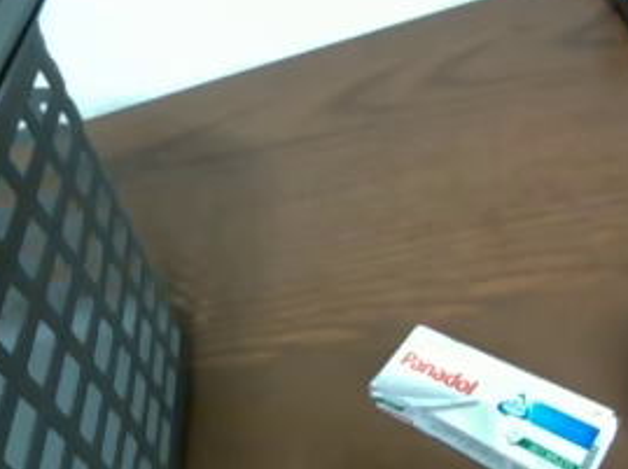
What does the white Panadol box measure lengthwise, in centimetres? No need to be exact. Just the number. 12
Test: the white Panadol box width greater than 4 cm? Yes
In this picture, how far from the camera is the white Panadol box, in centimetres? No need to be exact. Just the number. 39
